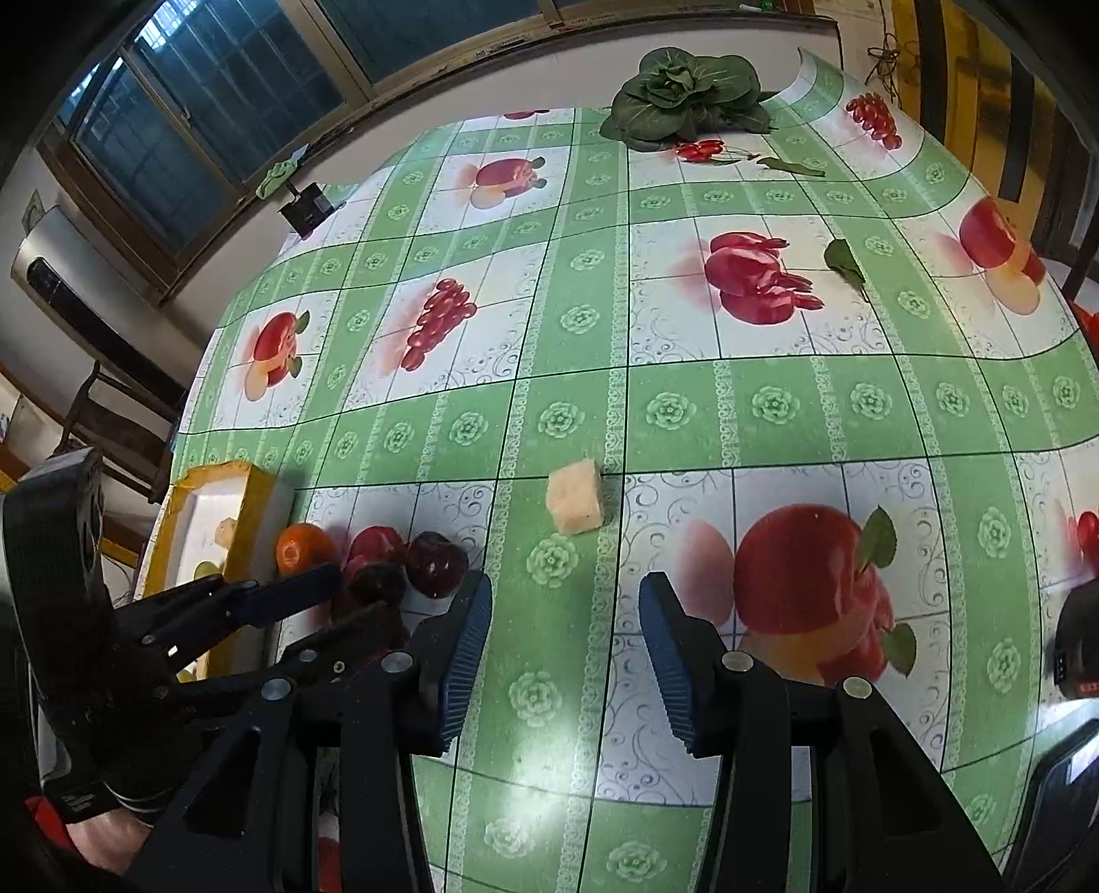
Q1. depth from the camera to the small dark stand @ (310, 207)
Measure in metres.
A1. 0.379

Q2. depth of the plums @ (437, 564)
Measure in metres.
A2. 0.167

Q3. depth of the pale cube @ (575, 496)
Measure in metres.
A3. 0.159

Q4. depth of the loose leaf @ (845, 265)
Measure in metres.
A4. 0.189

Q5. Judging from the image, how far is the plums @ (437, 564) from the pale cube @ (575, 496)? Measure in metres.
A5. 0.064

